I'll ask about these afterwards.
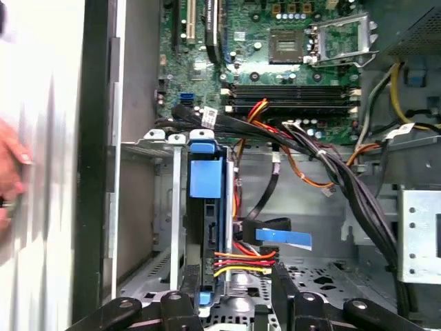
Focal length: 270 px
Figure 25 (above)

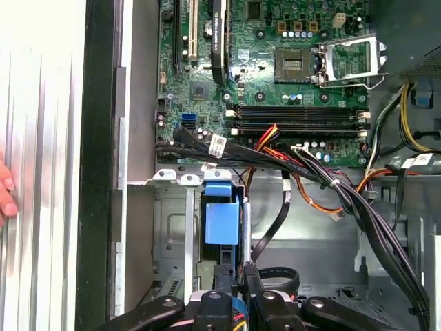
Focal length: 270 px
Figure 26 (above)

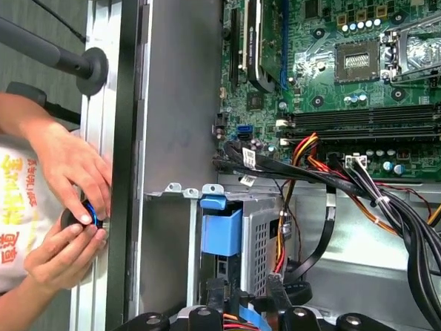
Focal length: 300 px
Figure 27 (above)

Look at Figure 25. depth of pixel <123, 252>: 23.9 cm.
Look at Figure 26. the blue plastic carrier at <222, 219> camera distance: 17.5 cm.
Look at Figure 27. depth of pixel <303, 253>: 32.4 cm.
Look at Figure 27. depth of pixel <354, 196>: 26.2 cm.
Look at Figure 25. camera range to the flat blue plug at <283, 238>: 14.7 cm.
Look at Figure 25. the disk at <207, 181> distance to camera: 19.2 cm.
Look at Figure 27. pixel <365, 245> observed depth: 29.6 cm.
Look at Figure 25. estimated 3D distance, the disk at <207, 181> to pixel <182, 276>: 7.4 cm.
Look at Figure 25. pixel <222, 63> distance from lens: 33.5 cm.
